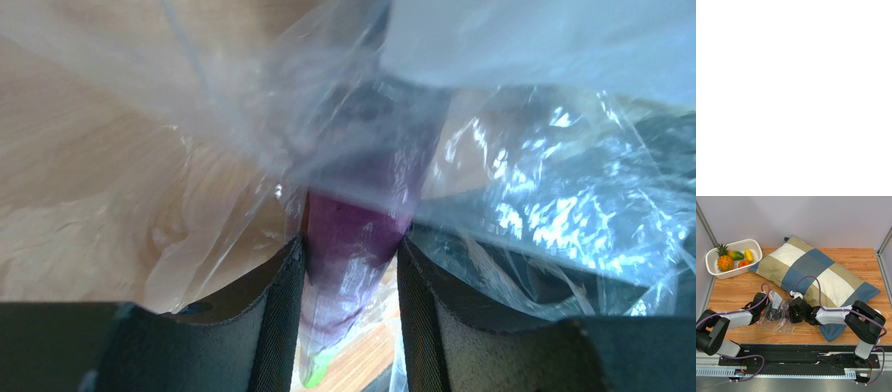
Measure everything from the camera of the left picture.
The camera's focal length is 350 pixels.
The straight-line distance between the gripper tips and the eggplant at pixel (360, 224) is 0.9 inches.
